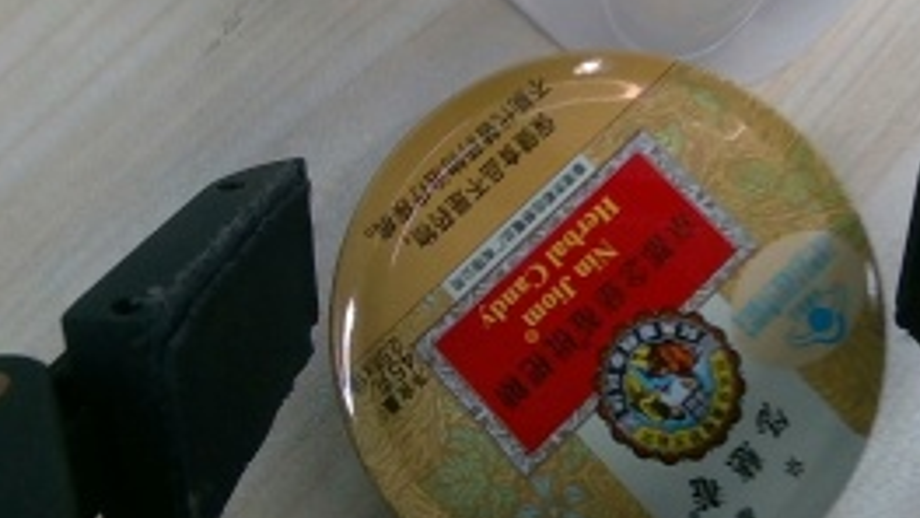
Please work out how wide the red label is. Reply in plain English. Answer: 1.4cm
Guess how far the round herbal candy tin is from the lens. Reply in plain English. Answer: About 9.6cm.
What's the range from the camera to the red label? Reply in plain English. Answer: Maybe 9.7cm.
